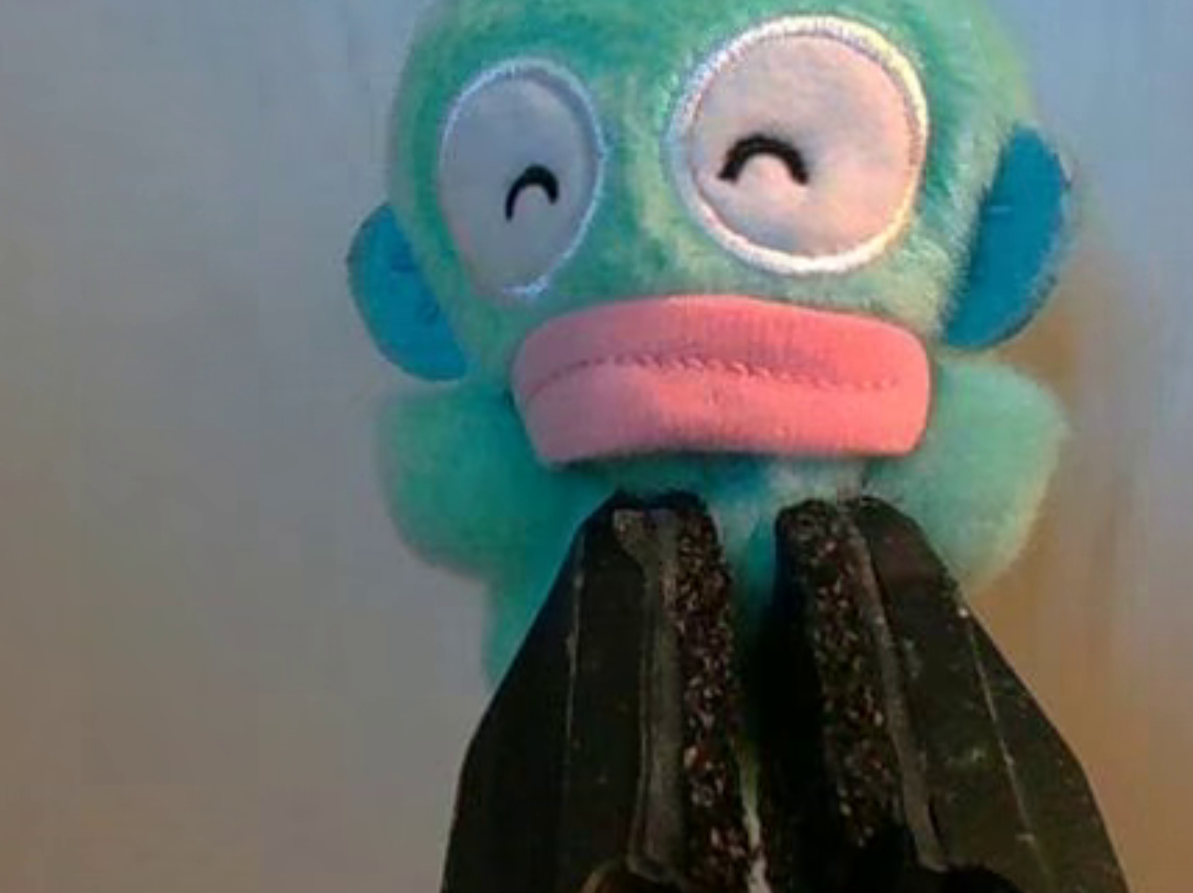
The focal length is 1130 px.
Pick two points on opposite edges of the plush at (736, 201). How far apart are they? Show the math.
Physical size ≈ 7.4 cm
Endpoints: (352, 275), (1048, 142)
Apparent size = √((1048 - 352)² + (275 - 142)²) = 709 px
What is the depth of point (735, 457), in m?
0.095
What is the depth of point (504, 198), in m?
0.104
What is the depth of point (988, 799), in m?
0.067
